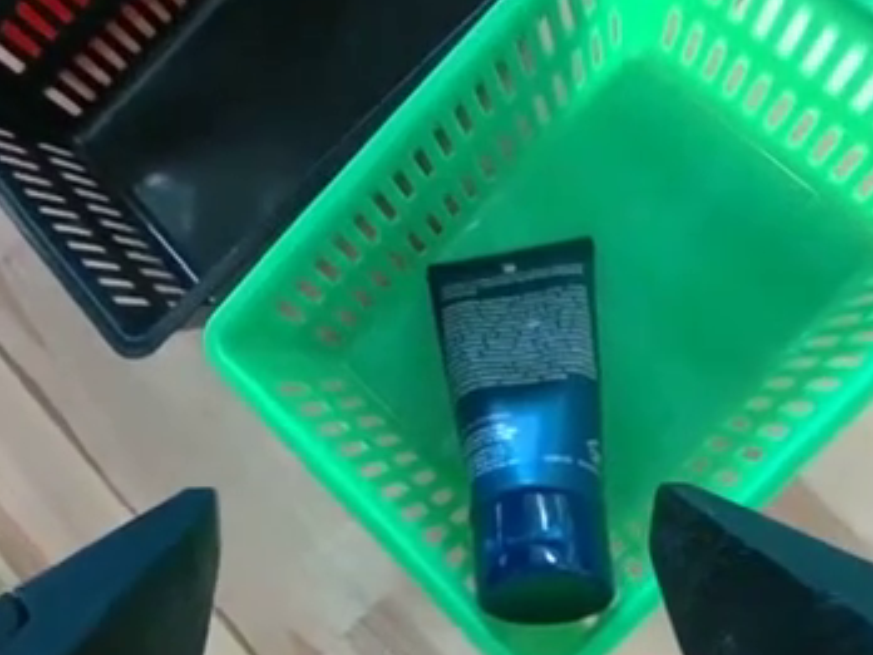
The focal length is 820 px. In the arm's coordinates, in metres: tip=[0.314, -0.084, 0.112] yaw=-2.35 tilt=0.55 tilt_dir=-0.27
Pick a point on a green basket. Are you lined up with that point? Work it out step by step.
Green basket: at (691, 106)
Spot straight below the gripper: (517, 522)
Gap right in the picture ~ 0.042 m
Gap up in the picture ~ 0.109 m
Picture right, in the arm's axes = (cos(yaw), sin(yaw)) = (cos(-2.35), sin(-2.35)) = (-0.703, -0.711)
Picture up, in the arm's axes = (-sin(yaw), cos(yaw)) = (0.711, -0.703)
Move = gap right * picture right + gap up * picture up = 0.042 * (-0.703, -0.711) + 0.109 * (0.711, -0.703) = (0.048, -0.106) m
Goal = tip + move = (0.314, -0.084) + (0.048, -0.106) = (0.362, -0.190) m
Length of the move = sqrt(0.048**2 + (-0.106)**2) = 0.116 m
Lined up (within 0.02 m)? 0.116 >= 0.02, so no
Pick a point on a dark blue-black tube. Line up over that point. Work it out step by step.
Dark blue-black tube: at (513, 299)
Spot straight below the gripper: (517, 522)
Gap right in the picture ~ -0.005 m
Gap up in the picture ~ 0.054 m
Picture right, in the arm's axes = (cos(yaw), sin(yaw)) = (cos(-2.35), sin(-2.35)) = (-0.703, -0.711)
Picture up, in the arm's axes = (-sin(yaw), cos(yaw)) = (0.711, -0.703)
Move = gap right * picture right + gap up * picture up = -0.005 * (-0.703, -0.711) + 0.054 * (0.711, -0.703) = (0.042, -0.034) m
Goal = tip + move = (0.314, -0.084) + (0.042, -0.034) = (0.356, -0.118) m
Length of the move = sqrt(0.042**2 + (-0.034)**2) = 0.054 m
Lined up to begin with (within 0.02 m)? 0.054 >= 0.02, so no
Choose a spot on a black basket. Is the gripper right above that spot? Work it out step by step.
Black basket: at (166, 81)
Spot straight below the gripper: (517, 522)
Gap right in the picture ~ -0.114 m
Gap up in the picture ~ 0.136 m
Picture right, in the arm's axes = (cos(yaw), sin(yaw)) = (cos(-2.35), sin(-2.35)) = (-0.703, -0.711)
Picture up, in the arm's axes = (-sin(yaw), cos(yaw)) = (0.711, -0.703)
Move = gap right * picture right + gap up * picture up = -0.114 * (-0.703, -0.711) + 0.136 * (0.711, -0.703) = (0.177, -0.015) m
Goal = tip + move = (0.314, -0.084) + (0.177, -0.015) = (0.491, -0.099) m
Length of the move = sqrt(0.177**2 + (-0.015)**2) = 0.178 m
Lined up (within 0.02 m)? 0.178 >= 0.02, so no
